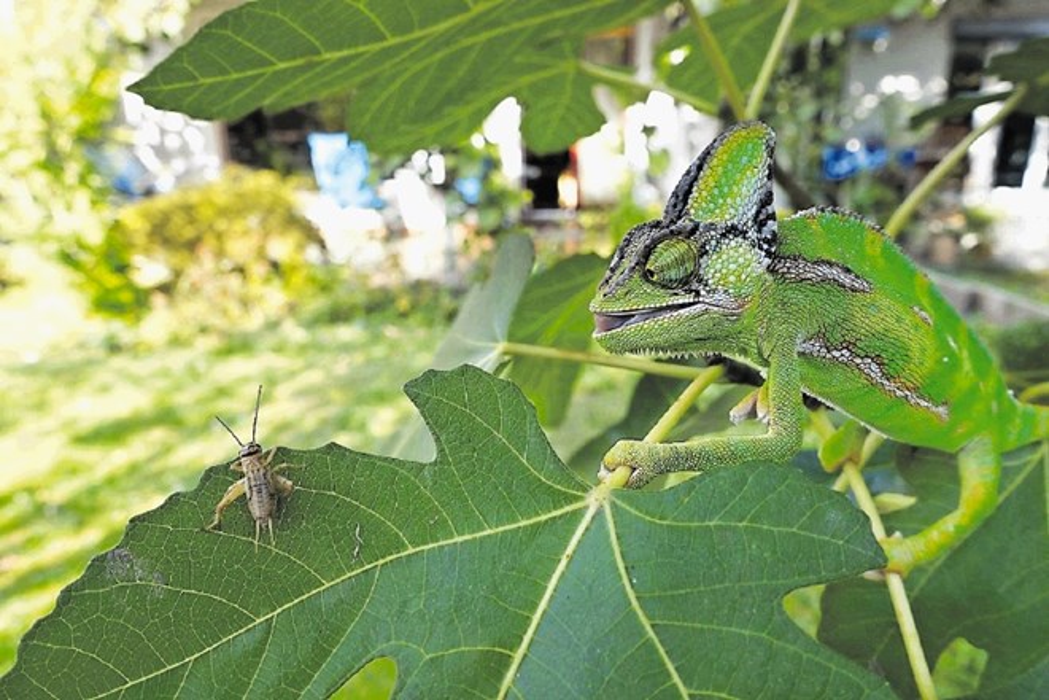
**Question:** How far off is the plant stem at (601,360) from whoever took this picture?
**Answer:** 53.8 cm

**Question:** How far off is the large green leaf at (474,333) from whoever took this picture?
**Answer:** 60.7 cm

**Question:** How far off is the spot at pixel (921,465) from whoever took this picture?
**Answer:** 59.7 cm

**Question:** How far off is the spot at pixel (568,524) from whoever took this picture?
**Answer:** 46.1 cm

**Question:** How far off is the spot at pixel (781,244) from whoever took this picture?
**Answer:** 49.2 cm

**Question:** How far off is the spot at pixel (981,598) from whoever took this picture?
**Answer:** 55.1 cm

